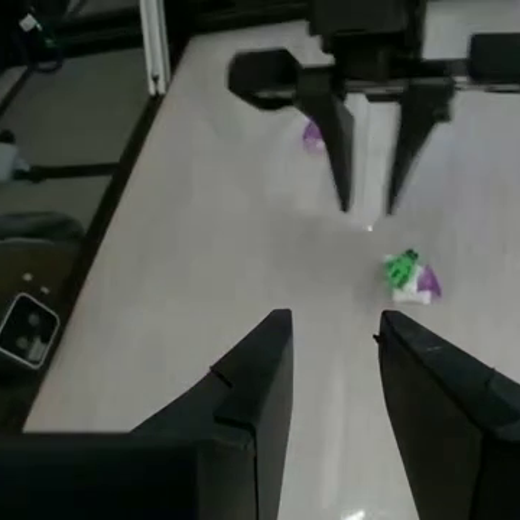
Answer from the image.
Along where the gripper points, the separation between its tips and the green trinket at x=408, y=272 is 194 mm.
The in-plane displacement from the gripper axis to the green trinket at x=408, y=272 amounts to 59 mm to the right and 64 mm down.
